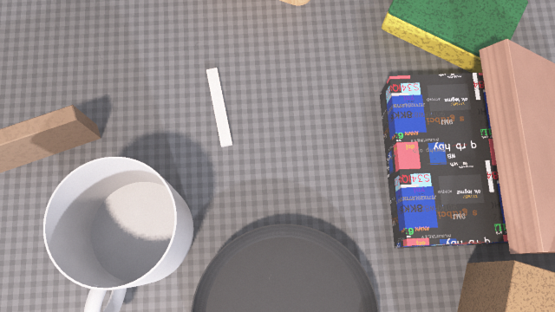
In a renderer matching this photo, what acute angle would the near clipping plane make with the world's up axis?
About 76°
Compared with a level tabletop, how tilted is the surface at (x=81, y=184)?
About 89°
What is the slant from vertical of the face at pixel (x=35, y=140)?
About 0°
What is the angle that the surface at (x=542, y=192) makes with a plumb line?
About 52°
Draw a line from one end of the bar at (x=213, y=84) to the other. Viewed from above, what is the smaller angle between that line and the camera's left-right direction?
About 78°
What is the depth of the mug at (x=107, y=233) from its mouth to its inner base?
About 7.4 centimeters
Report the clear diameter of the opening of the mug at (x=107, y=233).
About 8.3 centimeters
